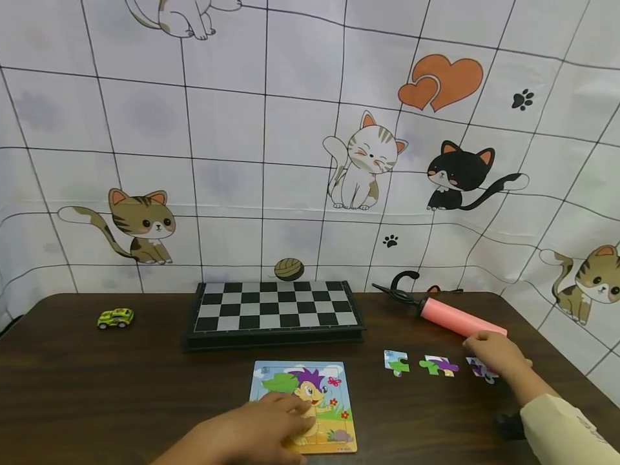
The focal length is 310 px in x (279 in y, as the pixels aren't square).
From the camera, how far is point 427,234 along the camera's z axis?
0.66m

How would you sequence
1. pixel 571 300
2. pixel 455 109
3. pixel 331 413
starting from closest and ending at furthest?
pixel 331 413 < pixel 455 109 < pixel 571 300

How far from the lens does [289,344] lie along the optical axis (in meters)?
0.55

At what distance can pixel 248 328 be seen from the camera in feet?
1.77

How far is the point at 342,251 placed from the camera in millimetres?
657

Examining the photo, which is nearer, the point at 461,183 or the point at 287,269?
the point at 461,183

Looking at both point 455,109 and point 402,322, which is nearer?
point 455,109

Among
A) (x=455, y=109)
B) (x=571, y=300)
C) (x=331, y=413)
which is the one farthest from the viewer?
(x=571, y=300)

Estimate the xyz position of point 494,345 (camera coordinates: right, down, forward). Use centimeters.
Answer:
(29.3, 19.7, 47.8)

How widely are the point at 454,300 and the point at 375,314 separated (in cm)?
22.0

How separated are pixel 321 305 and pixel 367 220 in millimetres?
210

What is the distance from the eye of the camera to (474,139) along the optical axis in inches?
20.48

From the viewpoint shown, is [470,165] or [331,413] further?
[470,165]

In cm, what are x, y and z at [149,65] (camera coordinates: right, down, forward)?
(-23.2, -26.7, 46.1)

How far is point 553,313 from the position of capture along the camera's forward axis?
612 mm

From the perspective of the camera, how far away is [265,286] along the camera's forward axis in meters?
0.65

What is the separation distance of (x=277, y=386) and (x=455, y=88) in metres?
0.59

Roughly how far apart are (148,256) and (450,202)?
2.014 ft

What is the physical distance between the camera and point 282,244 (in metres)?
0.63

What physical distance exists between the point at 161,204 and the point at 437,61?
0.53 meters

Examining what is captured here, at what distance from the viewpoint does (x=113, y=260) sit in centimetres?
61.1

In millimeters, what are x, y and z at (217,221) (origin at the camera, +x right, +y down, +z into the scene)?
(-173, -22, 596)

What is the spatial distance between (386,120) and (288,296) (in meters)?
0.41
